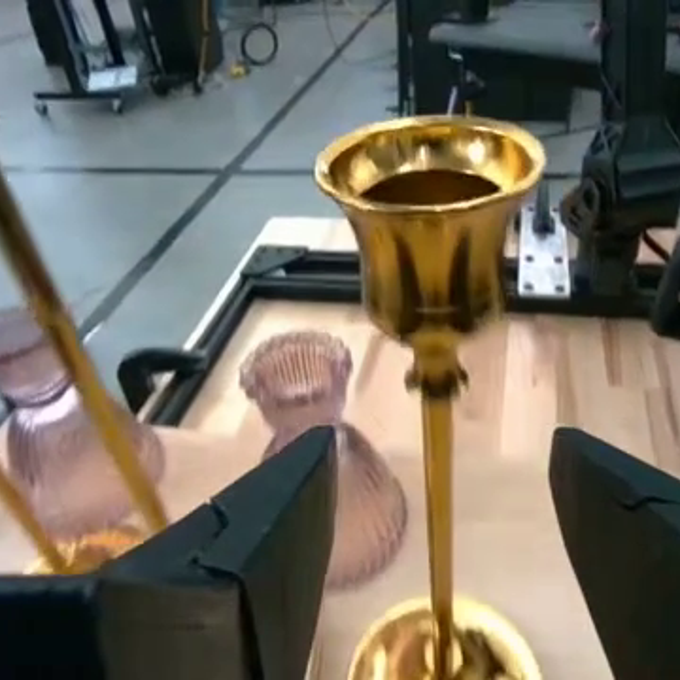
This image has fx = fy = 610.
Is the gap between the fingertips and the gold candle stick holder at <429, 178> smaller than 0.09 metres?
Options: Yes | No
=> Yes
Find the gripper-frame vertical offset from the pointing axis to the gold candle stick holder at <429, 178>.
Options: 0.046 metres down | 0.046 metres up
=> 0.046 metres up
